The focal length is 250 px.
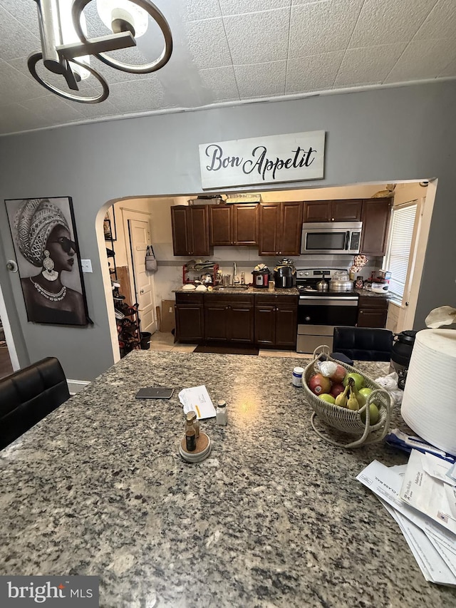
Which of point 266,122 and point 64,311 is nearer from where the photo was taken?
point 266,122

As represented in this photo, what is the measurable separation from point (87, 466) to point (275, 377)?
91 centimetres

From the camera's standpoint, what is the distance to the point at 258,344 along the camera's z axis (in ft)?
12.6

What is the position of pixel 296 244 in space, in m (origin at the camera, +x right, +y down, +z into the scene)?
(1.01, -0.88, 3.72)

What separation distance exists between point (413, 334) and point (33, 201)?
3186mm

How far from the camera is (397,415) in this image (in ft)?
3.50

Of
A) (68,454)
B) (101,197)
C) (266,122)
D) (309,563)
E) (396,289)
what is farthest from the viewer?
(396,289)

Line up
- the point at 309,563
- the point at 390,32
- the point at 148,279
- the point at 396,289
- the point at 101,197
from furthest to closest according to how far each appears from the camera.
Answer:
the point at 148,279 > the point at 396,289 > the point at 101,197 > the point at 390,32 > the point at 309,563

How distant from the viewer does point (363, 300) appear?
3404mm

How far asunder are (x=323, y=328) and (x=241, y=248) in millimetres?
1824

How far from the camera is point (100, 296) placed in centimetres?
252

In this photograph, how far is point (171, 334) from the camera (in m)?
4.61

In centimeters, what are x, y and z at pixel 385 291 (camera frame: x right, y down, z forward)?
(219, -17, 349)

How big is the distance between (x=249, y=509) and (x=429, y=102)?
255 centimetres

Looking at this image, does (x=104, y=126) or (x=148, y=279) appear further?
(x=148, y=279)

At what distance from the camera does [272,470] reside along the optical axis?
82cm

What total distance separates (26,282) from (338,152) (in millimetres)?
3150

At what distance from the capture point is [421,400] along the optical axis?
0.89m

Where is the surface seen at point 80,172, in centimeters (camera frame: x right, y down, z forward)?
(-133, -118, 228)

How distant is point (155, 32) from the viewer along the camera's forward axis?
3.98 ft

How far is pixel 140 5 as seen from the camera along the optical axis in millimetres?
632

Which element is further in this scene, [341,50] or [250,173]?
[250,173]

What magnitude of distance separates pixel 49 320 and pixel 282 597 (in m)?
2.97
